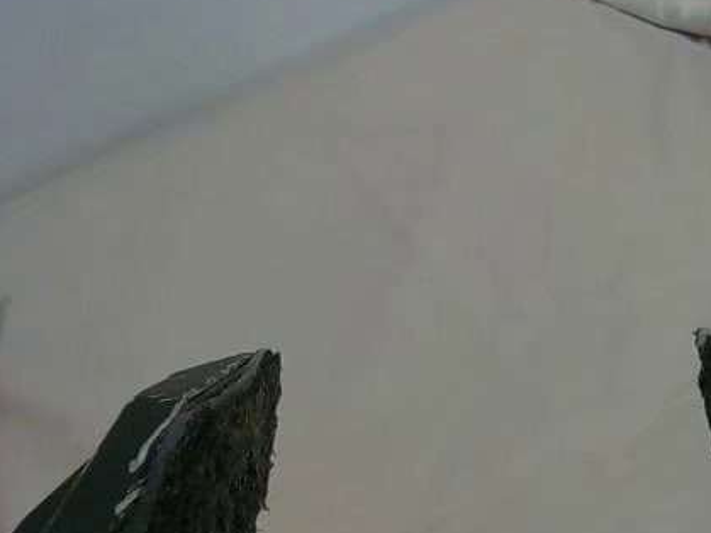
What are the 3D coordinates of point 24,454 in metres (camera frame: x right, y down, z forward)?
(-0.240, 0.138, 0.519)

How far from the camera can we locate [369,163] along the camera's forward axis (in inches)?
26.92

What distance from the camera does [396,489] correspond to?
411 mm

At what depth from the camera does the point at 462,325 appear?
19.22 inches

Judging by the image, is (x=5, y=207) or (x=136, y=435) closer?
(x=136, y=435)

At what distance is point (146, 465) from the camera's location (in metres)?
0.069

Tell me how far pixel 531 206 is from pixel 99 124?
0.542m

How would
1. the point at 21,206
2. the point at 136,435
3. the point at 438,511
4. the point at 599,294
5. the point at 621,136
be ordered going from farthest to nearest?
1. the point at 21,206
2. the point at 621,136
3. the point at 599,294
4. the point at 438,511
5. the point at 136,435

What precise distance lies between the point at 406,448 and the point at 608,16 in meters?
0.550

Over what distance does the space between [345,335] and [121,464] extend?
1.466ft

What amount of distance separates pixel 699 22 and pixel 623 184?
215 millimetres

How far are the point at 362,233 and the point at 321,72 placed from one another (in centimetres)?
32.0

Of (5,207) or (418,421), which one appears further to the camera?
(5,207)

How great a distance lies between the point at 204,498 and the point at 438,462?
0.359m

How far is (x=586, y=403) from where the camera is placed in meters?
0.412

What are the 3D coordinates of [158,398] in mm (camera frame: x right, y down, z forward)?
(-23, 16, 83)

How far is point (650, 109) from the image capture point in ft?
1.957

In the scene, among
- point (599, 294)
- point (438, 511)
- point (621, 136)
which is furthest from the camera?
point (621, 136)

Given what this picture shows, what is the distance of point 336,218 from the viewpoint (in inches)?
24.79

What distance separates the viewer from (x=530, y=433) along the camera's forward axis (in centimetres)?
41.0

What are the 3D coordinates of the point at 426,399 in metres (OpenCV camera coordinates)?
(0.048, 0.089, 0.451)

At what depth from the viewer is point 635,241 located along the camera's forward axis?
49.3cm

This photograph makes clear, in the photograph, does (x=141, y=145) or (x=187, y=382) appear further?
(x=141, y=145)
